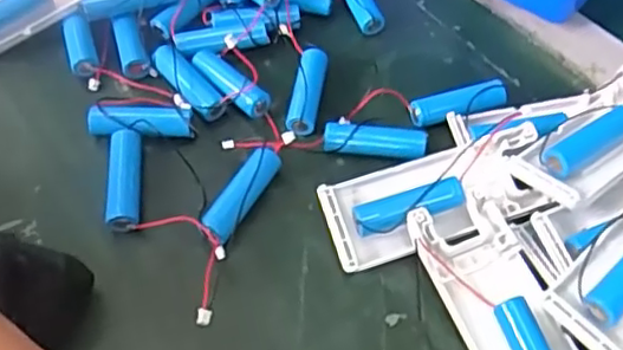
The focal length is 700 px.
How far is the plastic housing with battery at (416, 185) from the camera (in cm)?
31.4
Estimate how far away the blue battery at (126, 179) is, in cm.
32.2
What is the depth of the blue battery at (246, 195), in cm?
31.7
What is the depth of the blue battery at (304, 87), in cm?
36.0
